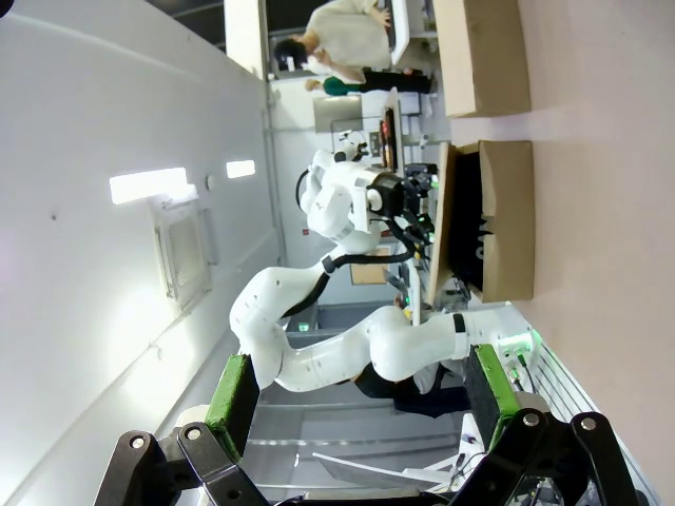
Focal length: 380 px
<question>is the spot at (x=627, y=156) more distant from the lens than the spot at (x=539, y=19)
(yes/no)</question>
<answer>No</answer>
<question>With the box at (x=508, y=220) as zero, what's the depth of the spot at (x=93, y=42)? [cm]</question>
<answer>Roughly 122.7 cm</answer>
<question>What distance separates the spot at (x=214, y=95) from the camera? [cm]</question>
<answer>Roughly 379.7 cm</answer>
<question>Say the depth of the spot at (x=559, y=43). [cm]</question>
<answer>Roughly 35.2 cm</answer>
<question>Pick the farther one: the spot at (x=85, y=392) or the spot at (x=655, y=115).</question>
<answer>The spot at (x=85, y=392)</answer>
